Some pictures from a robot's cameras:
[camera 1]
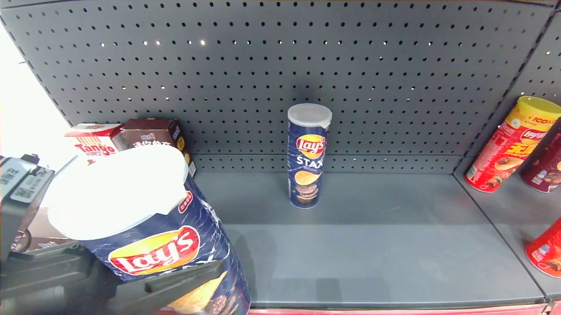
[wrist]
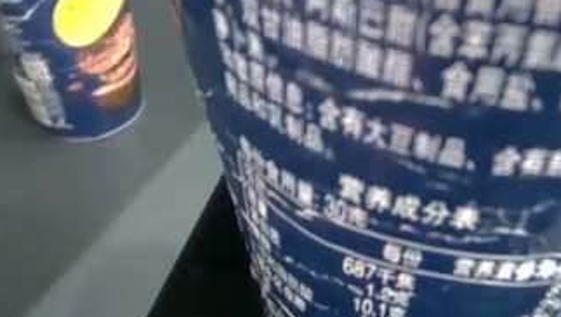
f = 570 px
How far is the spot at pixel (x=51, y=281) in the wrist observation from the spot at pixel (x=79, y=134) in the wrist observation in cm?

9 cm.

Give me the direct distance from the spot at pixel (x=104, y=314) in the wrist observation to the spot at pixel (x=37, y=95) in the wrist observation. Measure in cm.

13 cm.

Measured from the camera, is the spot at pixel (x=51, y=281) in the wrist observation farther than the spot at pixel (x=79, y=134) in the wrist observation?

No.

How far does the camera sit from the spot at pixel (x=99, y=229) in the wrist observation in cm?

32 cm.

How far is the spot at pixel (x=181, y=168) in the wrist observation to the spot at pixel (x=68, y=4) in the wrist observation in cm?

11 cm.

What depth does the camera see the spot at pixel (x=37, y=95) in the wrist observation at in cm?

33 cm.

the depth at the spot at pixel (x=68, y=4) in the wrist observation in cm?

29 cm.

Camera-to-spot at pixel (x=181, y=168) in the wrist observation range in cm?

35 cm.

